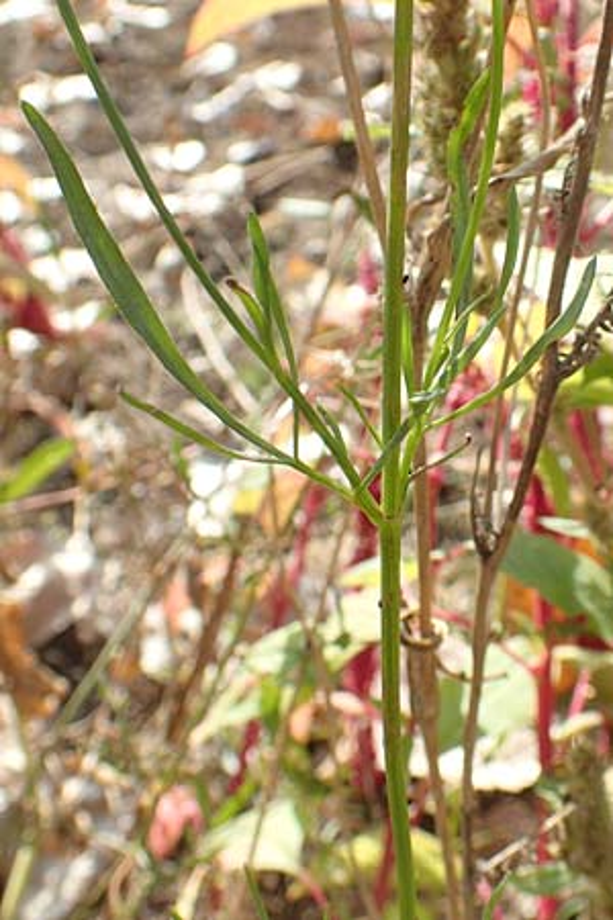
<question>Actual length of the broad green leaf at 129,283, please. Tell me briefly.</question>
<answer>The span of the broad green leaf at 129,283 along its longest direction is 0.060 meters.</answer>
